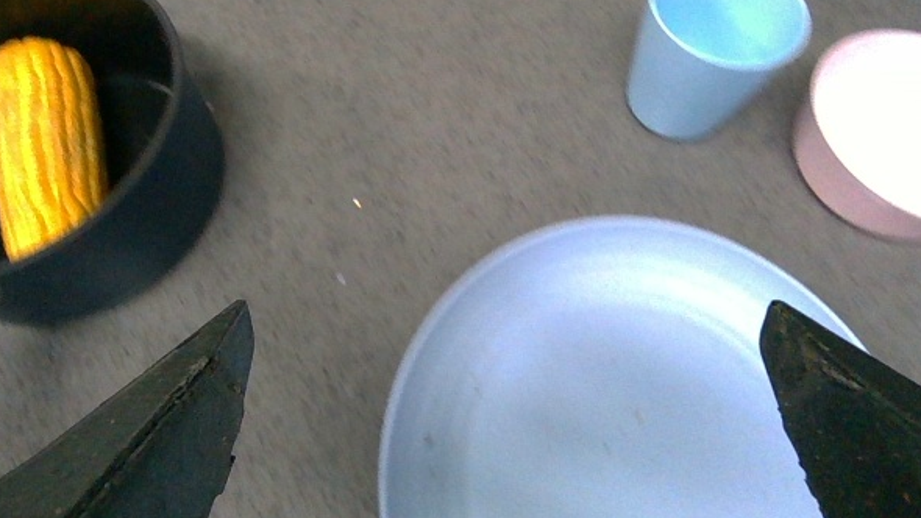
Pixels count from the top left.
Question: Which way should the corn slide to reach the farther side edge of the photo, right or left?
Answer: right

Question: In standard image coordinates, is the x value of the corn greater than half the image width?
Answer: no

